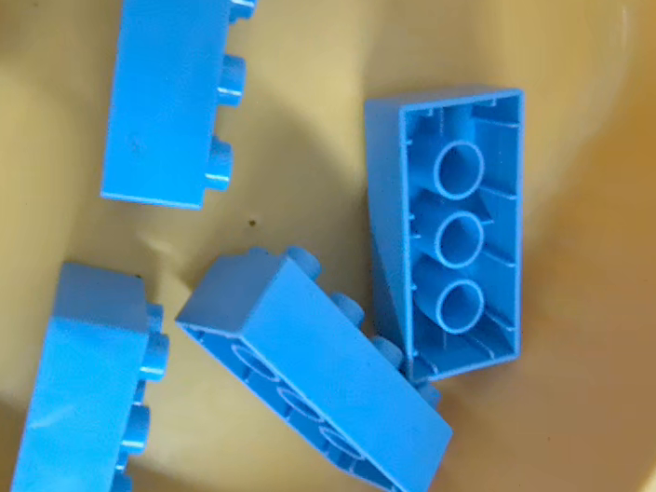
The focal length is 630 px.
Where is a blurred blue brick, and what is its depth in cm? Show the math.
Pixel: (77, 424)
Edges: (24, 431), (128, 456)
Size in the image = √((128 − 24)² + (456 − 431)²) = 107 px
Physical size ≈ 2.1 cm
Depth = focal length × physical size / size in the image = 630 × 2.1 / 107 = 12.4 cm
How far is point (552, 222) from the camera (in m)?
0.174
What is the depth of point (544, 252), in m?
0.174
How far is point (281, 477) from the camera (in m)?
0.174
